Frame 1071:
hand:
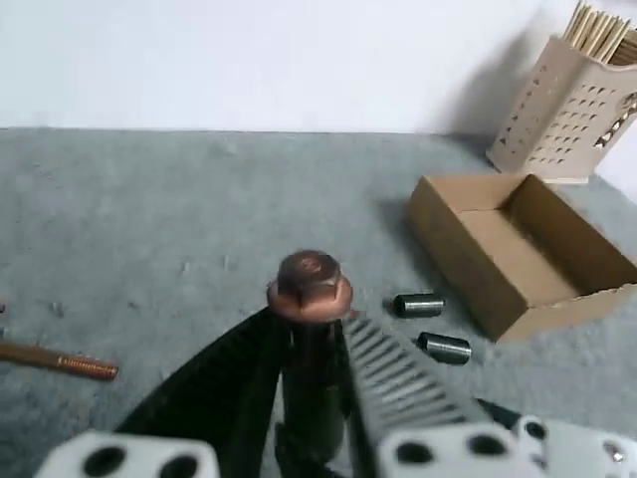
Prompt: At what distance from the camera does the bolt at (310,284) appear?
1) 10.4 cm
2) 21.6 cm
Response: 1) 10.4 cm

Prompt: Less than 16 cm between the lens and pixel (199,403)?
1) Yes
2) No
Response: 1) Yes

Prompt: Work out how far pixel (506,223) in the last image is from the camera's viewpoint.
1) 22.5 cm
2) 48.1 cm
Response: 2) 48.1 cm

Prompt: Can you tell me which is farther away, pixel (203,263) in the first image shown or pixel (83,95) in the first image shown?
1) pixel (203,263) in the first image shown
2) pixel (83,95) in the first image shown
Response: 2) pixel (83,95) in the first image shown

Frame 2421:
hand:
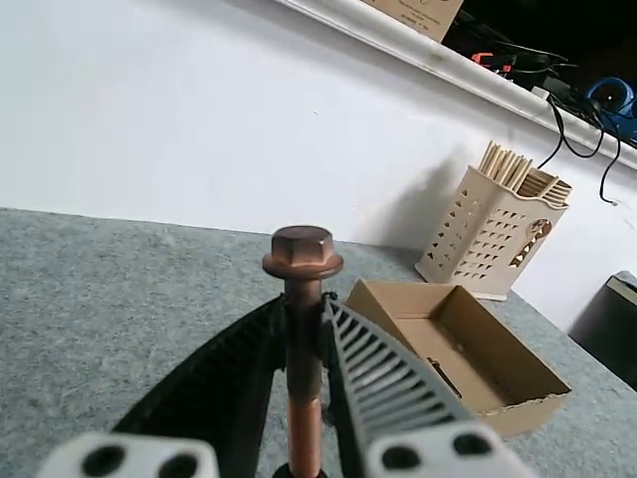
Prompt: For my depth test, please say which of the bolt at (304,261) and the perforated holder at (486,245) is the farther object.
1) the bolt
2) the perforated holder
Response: 2) the perforated holder

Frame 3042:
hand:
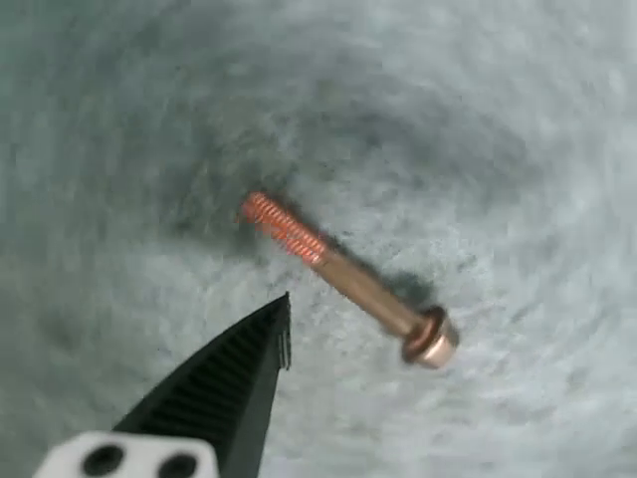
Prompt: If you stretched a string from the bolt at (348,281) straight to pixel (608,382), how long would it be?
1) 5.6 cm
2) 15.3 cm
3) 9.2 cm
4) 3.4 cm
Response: 3) 9.2 cm

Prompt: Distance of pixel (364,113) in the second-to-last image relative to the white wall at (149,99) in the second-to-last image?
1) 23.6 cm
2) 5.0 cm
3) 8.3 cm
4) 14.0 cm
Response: 1) 23.6 cm

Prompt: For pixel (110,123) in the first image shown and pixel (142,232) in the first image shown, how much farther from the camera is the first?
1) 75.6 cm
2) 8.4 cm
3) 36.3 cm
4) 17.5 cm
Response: 2) 8.4 cm

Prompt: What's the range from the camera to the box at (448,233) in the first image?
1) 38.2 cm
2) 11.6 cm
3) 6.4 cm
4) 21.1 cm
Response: 1) 38.2 cm

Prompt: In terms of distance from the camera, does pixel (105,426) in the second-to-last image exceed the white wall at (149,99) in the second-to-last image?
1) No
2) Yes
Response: 1) No

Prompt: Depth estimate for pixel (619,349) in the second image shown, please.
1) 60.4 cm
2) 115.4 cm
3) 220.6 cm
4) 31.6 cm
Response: 2) 115.4 cm

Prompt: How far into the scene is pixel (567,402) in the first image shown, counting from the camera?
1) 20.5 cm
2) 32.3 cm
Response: 2) 32.3 cm

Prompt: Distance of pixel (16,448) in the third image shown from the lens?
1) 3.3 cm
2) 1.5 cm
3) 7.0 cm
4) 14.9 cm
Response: 4) 14.9 cm

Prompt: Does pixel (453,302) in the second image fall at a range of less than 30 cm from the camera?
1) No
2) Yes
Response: 1) No

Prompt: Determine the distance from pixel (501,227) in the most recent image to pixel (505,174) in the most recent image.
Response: 1.5 cm.

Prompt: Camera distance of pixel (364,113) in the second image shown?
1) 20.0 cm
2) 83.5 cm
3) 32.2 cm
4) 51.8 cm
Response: 4) 51.8 cm

